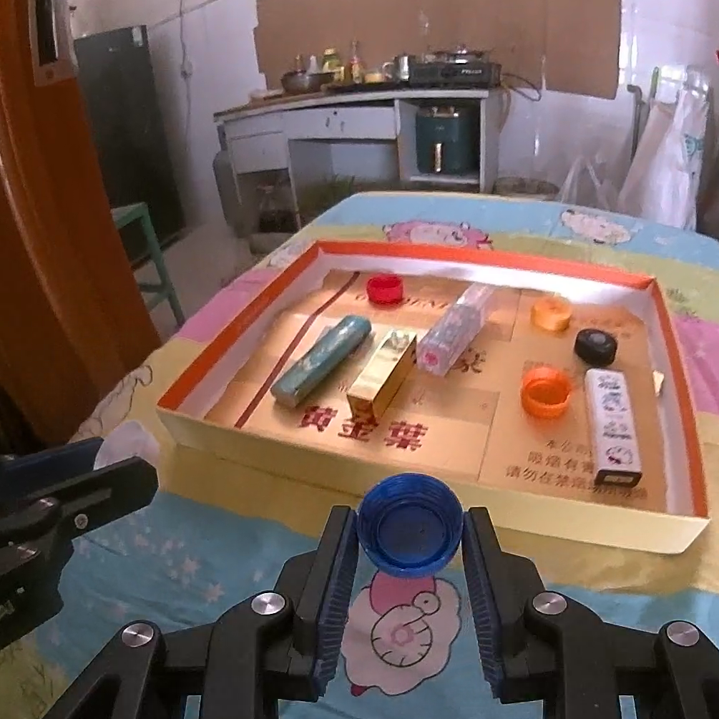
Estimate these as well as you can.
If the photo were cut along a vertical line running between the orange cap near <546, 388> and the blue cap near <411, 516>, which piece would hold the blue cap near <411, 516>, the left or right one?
left
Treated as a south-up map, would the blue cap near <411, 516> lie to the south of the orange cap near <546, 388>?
no
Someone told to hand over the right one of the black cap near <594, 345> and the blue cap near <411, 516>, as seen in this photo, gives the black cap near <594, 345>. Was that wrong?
no
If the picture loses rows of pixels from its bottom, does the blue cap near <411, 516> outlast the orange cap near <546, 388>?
no
